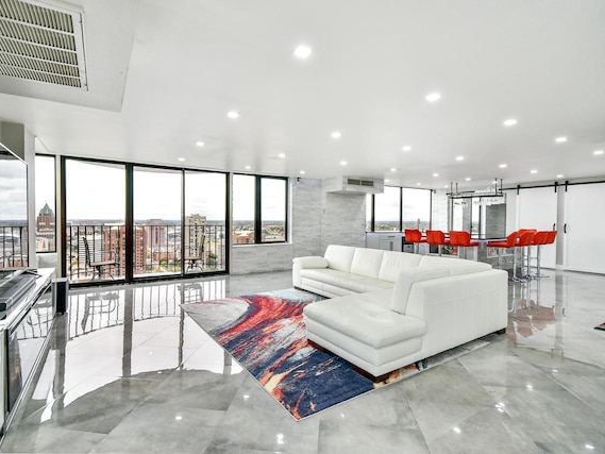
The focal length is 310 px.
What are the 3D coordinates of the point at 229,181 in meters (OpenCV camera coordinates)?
(-1.79, -1.11, 7.41)

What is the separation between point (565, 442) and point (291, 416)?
1.57 m

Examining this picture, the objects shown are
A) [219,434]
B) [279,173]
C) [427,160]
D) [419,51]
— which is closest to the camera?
[219,434]

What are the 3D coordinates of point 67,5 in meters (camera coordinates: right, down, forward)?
(-1.09, -1.02, 1.39)

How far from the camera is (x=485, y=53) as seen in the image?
2206 millimetres

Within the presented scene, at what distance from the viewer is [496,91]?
2.86m

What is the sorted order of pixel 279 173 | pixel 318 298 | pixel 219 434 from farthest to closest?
pixel 279 173, pixel 318 298, pixel 219 434

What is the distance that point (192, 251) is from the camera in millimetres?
7068

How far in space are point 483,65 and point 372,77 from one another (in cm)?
80

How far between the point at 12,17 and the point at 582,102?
4.49 metres

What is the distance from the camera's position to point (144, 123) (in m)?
3.76

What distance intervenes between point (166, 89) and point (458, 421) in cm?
342

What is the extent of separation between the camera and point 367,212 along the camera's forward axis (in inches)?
387

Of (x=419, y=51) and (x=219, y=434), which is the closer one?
(x=219, y=434)

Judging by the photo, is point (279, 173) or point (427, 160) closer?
point (427, 160)

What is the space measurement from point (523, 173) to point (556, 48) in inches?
261

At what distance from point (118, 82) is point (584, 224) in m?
10.6

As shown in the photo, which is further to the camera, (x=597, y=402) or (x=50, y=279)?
(x=50, y=279)

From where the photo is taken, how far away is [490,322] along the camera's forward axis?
334cm

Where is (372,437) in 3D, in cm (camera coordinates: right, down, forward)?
(40, 122, 181)

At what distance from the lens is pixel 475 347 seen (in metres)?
3.15

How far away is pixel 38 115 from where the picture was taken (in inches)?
132

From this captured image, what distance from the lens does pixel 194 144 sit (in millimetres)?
4770
